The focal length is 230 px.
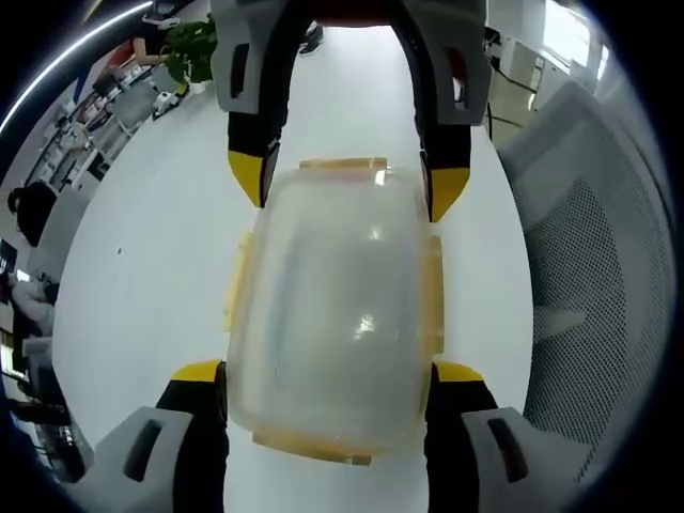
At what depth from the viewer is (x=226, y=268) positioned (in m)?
0.212

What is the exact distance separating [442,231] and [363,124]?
18.4 cm

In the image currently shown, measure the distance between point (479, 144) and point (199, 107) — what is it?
0.674m

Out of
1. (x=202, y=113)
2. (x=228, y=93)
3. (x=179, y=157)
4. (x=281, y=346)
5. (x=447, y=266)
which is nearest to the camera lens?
(x=228, y=93)

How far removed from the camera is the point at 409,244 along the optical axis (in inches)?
6.54

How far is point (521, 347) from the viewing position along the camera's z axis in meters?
0.137

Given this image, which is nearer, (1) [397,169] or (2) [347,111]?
(1) [397,169]

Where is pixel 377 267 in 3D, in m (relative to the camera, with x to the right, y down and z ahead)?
(0.029, 0.006, 0.162)

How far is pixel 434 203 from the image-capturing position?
0.387 feet

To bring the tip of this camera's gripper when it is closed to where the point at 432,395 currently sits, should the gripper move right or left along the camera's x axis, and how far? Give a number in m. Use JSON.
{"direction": "right", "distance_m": 0.045}

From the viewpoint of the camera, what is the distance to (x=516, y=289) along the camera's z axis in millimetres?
157

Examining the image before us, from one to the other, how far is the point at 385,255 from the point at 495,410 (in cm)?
12.7

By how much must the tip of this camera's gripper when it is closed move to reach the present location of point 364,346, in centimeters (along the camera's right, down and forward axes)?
(2.1, 0.7, 1.5)

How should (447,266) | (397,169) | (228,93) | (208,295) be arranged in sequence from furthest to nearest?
(397,169) → (208,295) → (447,266) → (228,93)

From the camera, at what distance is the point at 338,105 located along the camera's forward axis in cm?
29.8

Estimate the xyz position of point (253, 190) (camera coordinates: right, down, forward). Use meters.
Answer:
(-0.051, -0.041, 0.127)

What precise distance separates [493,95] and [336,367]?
2780mm

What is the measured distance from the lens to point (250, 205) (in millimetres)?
239

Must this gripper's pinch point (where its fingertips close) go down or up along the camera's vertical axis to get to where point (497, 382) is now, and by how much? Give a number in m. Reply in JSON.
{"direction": "down", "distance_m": 0.051}

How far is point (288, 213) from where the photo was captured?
0.615 ft

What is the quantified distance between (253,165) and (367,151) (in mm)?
173

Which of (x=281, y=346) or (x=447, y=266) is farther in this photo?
(x=447, y=266)

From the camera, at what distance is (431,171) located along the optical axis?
101mm

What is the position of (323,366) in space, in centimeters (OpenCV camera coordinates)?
(-0.9, 7.1, 13.8)

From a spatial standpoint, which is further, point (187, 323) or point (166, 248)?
point (166, 248)

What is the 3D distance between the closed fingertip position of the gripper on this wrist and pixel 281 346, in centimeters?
4.4

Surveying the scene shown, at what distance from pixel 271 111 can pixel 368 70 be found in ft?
1.424
